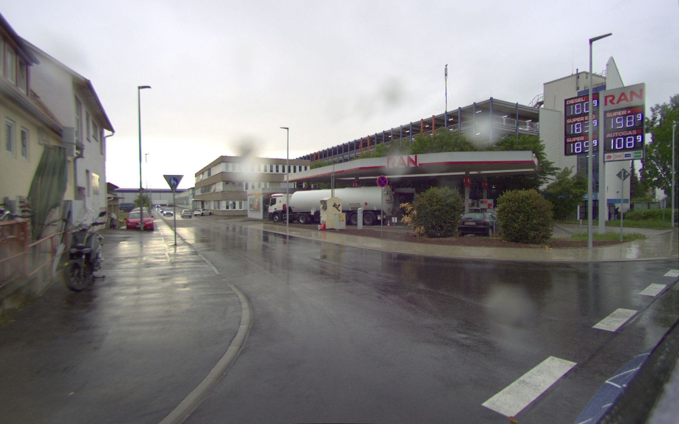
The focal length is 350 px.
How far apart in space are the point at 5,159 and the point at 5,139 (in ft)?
1.46

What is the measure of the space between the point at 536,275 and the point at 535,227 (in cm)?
194

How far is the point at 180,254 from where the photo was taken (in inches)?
449

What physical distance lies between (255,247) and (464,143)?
37.8 m

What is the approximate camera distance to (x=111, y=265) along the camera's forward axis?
896 centimetres

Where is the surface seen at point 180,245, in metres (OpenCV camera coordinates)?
(-6.37, 1.51, 14.50)

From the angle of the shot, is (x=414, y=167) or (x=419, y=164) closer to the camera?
(x=419, y=164)

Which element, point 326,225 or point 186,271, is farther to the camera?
point 326,225

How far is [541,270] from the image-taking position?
1445 centimetres

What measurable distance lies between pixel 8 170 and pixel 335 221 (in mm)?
17027

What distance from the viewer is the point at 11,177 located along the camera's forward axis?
8.30 m

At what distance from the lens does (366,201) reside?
99.5 ft

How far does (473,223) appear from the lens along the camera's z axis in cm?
1839

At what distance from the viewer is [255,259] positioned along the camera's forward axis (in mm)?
11246

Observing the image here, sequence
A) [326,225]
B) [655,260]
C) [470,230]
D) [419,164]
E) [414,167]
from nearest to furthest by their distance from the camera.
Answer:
[655,260] < [470,230] < [326,225] < [419,164] < [414,167]

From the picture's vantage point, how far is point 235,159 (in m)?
66.7

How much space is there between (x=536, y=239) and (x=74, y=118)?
20760 mm

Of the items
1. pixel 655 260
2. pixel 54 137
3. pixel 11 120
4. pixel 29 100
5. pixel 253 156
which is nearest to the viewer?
pixel 11 120

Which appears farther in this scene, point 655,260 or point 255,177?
point 255,177

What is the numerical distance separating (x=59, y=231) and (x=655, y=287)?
12.7 m

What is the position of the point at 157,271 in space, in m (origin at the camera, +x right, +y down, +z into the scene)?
(-4.26, 1.47, 8.40)

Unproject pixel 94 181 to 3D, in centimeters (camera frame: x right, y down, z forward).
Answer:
(-1382, -144, 2018)

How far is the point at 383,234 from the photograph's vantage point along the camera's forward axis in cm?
1995
